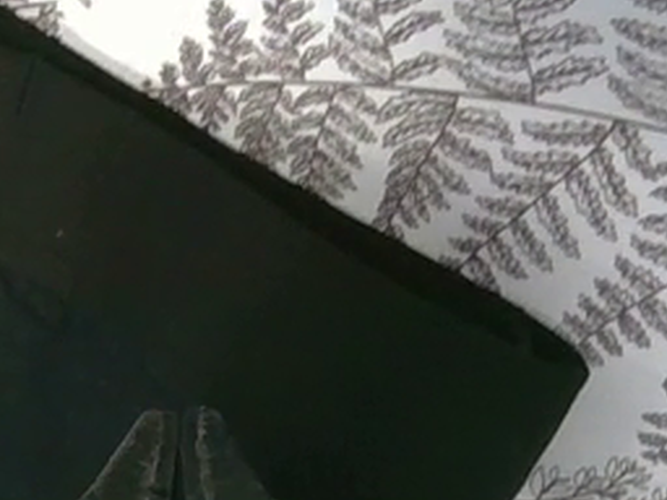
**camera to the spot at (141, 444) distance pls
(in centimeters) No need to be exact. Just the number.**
12

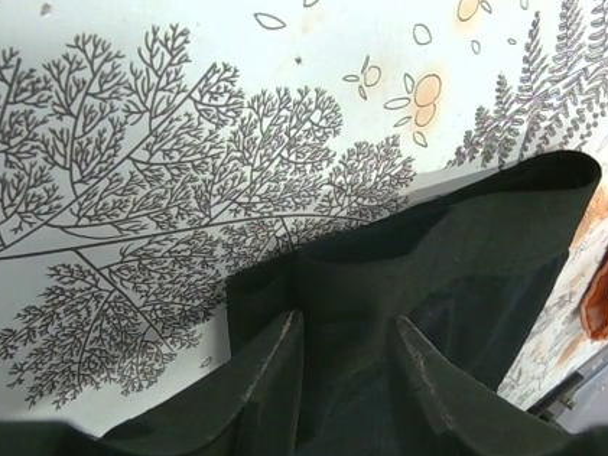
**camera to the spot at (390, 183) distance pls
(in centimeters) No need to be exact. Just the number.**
17

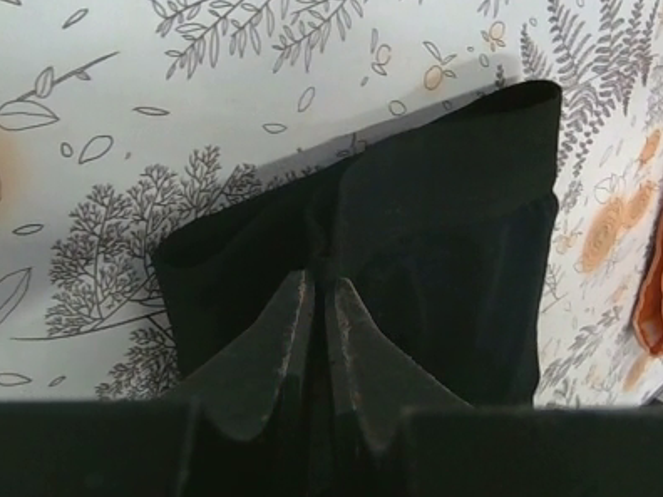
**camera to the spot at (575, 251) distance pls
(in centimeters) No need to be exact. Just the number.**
35

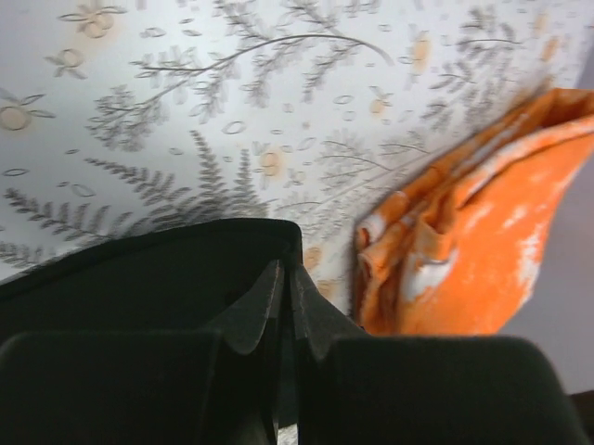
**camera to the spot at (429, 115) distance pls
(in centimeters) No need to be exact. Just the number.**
25

